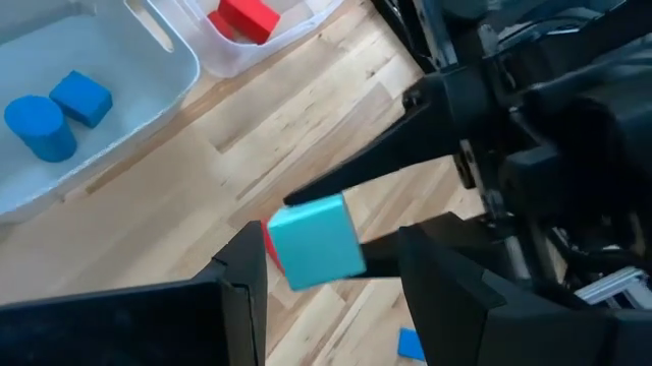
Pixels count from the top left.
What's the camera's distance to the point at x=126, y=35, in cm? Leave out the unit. 29.9
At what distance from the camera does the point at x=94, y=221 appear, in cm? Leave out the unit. 27.8
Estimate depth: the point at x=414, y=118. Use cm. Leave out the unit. 14.2
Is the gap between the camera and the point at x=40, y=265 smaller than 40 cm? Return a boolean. true
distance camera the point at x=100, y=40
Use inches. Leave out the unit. 12.0
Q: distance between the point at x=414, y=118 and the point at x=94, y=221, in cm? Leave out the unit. 27.8
